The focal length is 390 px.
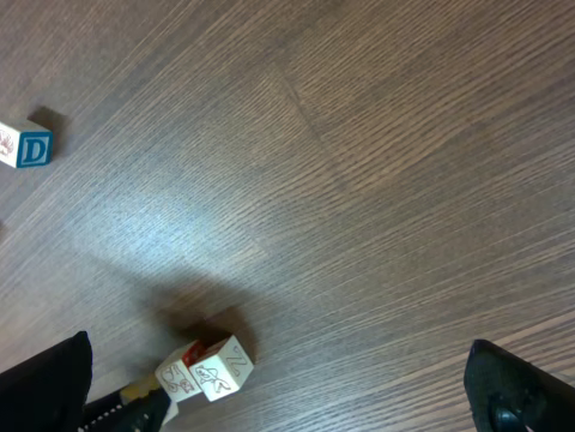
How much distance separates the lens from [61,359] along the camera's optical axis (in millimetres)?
81

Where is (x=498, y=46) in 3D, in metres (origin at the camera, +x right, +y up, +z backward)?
(0.114, 0.092, -0.211)

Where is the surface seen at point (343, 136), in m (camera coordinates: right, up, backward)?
(0.035, 0.050, -0.245)

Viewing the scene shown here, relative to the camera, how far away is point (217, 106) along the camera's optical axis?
0.266 metres

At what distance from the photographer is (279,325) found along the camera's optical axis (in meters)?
0.286

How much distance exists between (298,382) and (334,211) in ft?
0.439

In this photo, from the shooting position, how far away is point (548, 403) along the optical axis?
0.223ft

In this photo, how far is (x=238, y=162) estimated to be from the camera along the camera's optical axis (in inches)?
10.59

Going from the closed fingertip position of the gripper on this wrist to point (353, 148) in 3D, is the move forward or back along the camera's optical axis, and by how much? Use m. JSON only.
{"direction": "forward", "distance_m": 0.149}

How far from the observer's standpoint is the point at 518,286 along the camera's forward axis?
23.2 centimetres

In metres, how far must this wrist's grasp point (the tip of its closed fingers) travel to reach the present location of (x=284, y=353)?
0.206

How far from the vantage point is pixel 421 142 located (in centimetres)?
23.2

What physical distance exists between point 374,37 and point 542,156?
115 mm

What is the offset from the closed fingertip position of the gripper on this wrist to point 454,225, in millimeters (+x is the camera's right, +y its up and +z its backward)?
(103, 29, -141)

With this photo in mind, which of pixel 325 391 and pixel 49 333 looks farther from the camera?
pixel 49 333

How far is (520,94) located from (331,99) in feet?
0.341

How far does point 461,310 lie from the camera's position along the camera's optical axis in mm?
245

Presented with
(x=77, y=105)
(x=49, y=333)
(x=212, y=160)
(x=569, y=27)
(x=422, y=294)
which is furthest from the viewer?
(x=49, y=333)

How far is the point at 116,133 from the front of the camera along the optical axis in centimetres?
29.5

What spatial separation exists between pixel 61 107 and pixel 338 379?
300mm

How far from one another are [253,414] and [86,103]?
0.913 feet

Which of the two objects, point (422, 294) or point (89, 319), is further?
point (89, 319)

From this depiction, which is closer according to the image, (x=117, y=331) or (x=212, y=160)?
(x=212, y=160)

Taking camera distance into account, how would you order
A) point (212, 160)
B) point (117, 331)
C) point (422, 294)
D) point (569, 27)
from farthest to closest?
point (117, 331), point (212, 160), point (422, 294), point (569, 27)

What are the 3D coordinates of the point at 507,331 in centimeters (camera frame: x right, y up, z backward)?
(13.5, -7.1, -24.0)

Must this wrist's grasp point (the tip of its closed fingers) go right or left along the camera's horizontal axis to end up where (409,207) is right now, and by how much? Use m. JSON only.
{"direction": "right", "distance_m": 0.077}

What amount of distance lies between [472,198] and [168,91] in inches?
8.41
